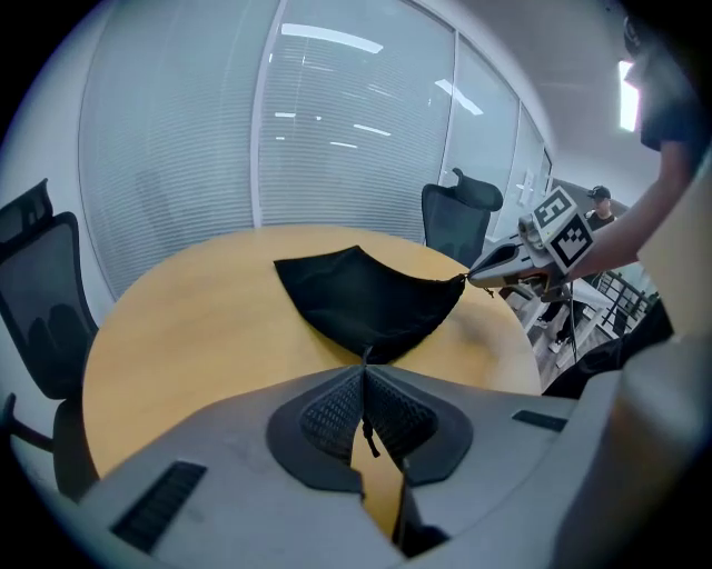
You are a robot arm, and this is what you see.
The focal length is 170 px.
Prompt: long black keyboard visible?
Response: No

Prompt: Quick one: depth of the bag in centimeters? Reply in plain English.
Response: I'd estimate 30.1 cm.

